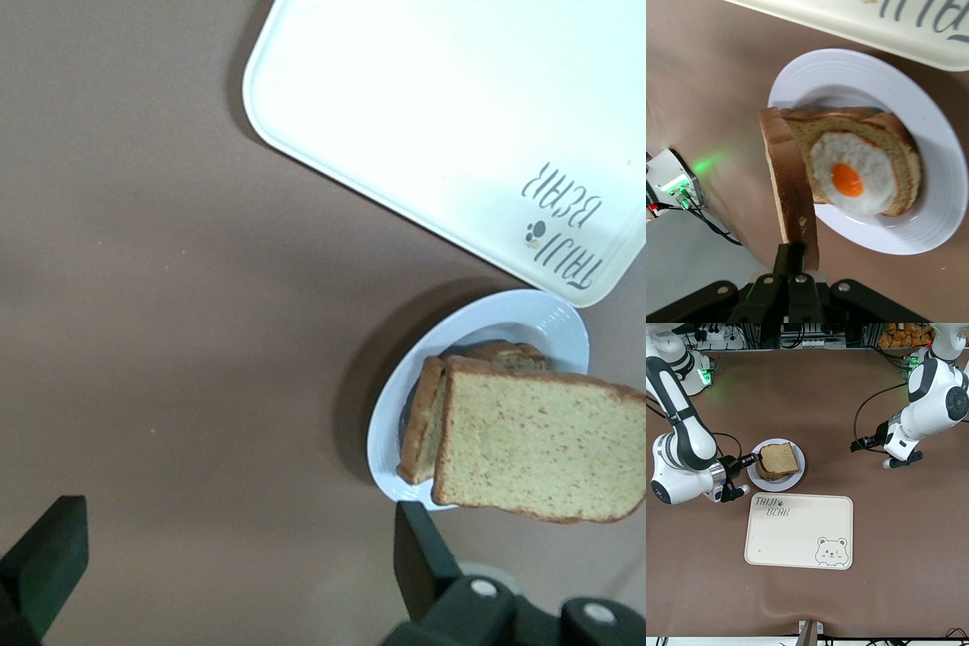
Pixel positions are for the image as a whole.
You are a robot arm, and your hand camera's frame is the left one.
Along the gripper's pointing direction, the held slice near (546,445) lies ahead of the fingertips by 22.2 cm.
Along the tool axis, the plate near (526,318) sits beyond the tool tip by 25.9 cm.
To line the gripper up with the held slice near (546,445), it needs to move 21.4 cm right.
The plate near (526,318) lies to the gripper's right.
